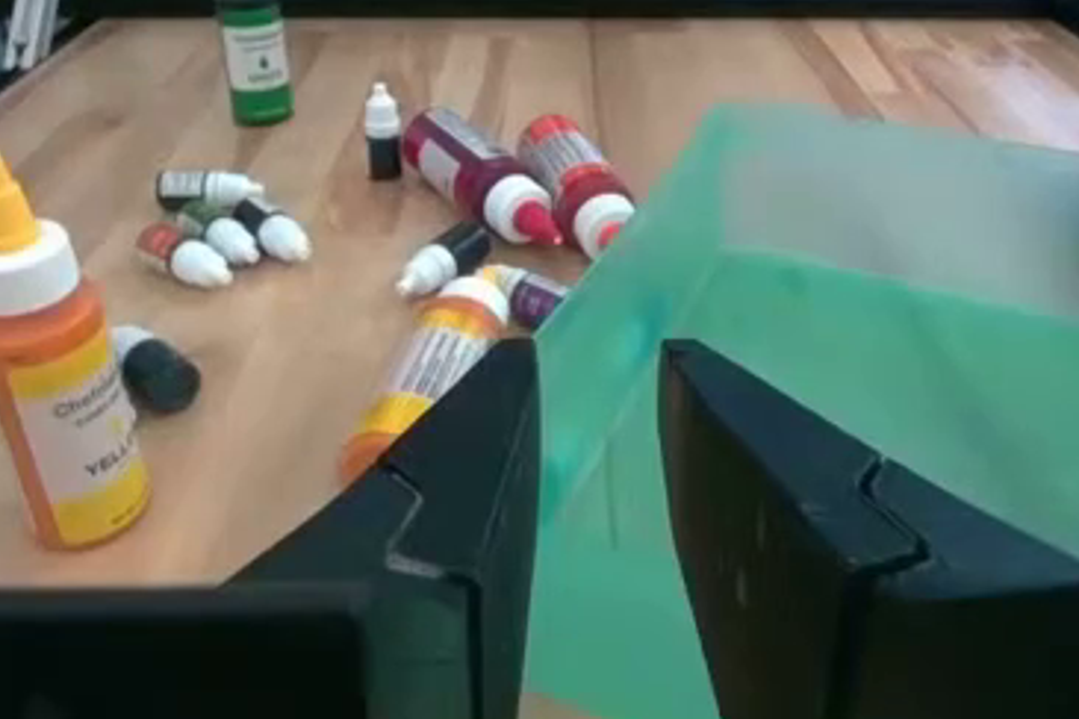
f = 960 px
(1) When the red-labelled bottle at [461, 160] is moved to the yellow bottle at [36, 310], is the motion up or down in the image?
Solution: down
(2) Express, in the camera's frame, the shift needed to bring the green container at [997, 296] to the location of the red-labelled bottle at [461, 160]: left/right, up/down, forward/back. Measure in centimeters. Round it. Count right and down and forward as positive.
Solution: [-22, -6, 6]
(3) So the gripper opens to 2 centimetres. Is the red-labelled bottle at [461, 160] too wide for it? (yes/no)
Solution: yes
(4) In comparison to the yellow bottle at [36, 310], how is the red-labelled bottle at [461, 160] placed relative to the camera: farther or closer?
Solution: farther
